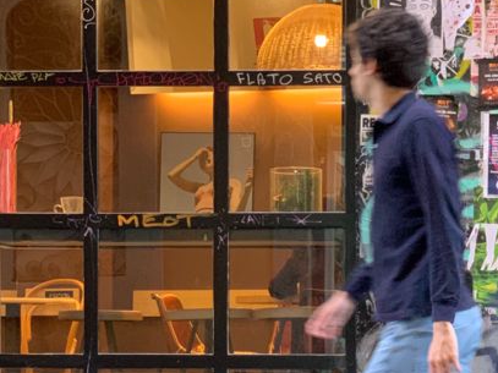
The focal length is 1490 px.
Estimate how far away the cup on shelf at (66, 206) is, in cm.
646.9
